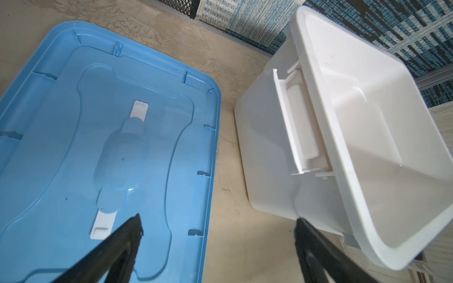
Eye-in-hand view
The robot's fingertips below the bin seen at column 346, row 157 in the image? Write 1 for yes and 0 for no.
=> 1
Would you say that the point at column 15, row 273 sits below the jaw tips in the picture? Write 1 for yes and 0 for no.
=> 1
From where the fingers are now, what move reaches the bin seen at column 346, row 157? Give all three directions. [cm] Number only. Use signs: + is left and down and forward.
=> (-10.2, -1.9, 4.1)
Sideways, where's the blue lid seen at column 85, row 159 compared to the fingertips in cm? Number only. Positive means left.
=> 15.4
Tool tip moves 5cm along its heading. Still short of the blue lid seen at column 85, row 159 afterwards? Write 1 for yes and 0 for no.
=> 1
